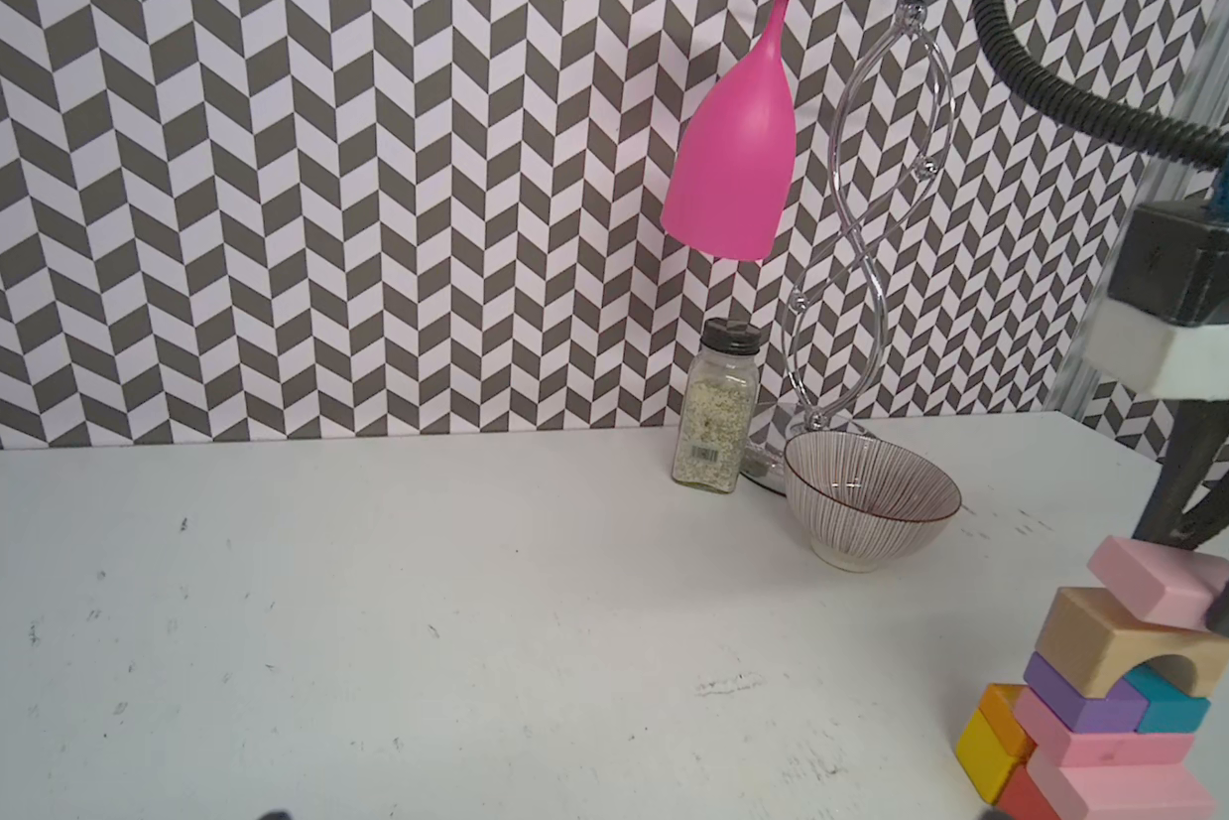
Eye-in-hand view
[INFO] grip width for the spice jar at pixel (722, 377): 5.1 cm
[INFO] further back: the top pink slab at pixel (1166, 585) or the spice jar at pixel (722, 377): the spice jar
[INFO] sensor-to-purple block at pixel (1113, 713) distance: 26.2 cm
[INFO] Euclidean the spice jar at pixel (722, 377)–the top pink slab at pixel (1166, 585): 28.2 cm
